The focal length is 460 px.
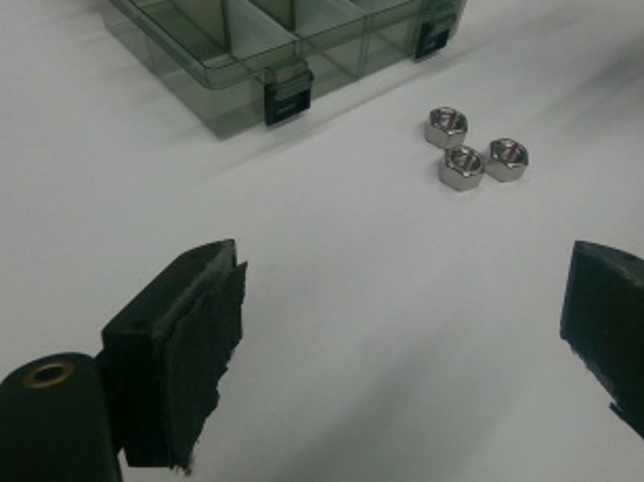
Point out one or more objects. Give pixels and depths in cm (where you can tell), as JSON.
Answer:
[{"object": "box", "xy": [265, 38]}, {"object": "nuts", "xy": [468, 158], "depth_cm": 23.0}]

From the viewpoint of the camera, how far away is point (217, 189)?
0.730ft

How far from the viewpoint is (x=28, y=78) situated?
25.7 centimetres

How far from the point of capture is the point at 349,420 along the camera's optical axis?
0.541ft

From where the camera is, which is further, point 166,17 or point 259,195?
point 166,17

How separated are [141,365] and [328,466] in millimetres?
112

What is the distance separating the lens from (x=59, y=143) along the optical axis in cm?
23.2

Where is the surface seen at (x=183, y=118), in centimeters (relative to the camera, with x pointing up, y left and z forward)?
(6.5, 7.3, 24.9)

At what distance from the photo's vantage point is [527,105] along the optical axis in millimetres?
281

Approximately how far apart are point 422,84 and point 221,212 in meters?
0.156

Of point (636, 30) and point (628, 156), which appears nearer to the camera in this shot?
point (628, 156)

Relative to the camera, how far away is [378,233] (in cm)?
21.4

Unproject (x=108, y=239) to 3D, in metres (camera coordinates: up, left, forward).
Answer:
(0.000, 0.090, 0.202)

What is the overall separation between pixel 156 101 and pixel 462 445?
0.739 ft

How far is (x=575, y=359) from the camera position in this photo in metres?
0.183

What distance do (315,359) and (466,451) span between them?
0.212 ft

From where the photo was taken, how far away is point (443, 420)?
16.6cm

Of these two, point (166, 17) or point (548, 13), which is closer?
point (166, 17)
